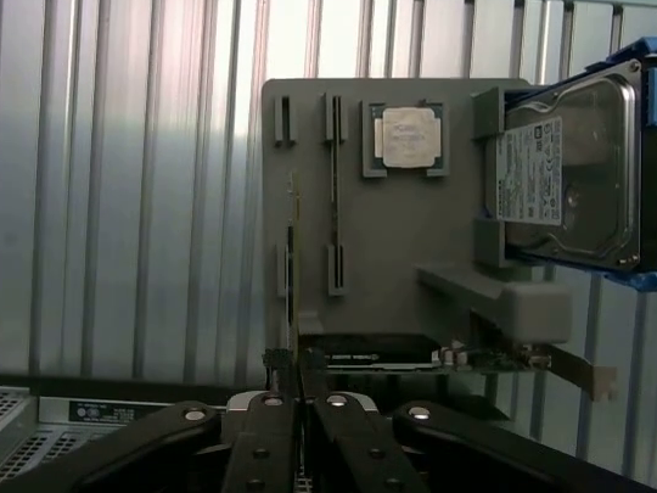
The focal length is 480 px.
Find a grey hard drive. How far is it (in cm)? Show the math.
Location: (562, 191)
Opposite edges: (562, 260), (563, 85)
Size in the image = √((563 − 562)² + (260 − 85)²) = 175 px
True size ≈ 10.0 cm
Depth = focal length × true size ÷ size in the image = 480 × 10.0 ÷ 175 = 27.4 cm
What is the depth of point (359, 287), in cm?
36.1
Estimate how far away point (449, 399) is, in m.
0.37
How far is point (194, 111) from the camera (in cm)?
36.6
